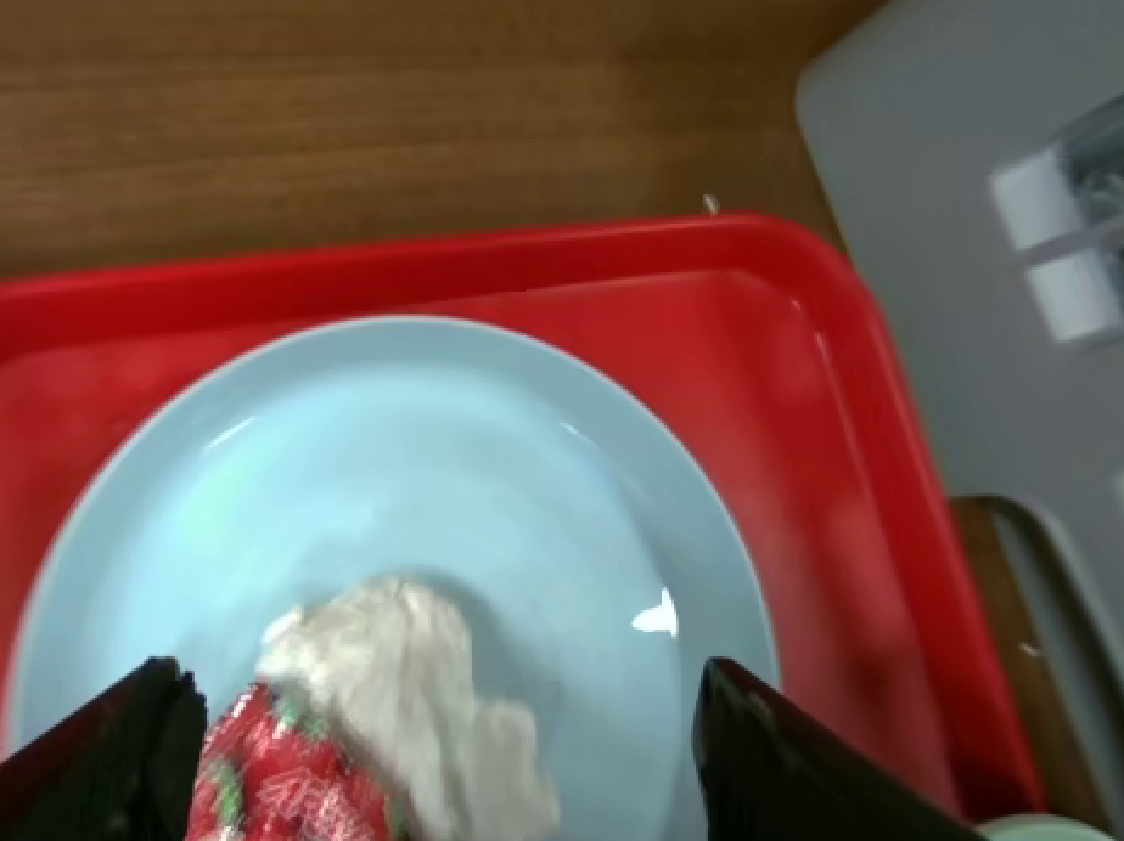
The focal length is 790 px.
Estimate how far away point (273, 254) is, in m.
0.20
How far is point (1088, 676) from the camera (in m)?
0.25
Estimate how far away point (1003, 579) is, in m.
0.26
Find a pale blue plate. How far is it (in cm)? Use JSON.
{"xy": [412, 446], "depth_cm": 21.2}
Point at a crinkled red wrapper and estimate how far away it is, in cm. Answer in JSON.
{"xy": [288, 798], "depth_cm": 16.9}
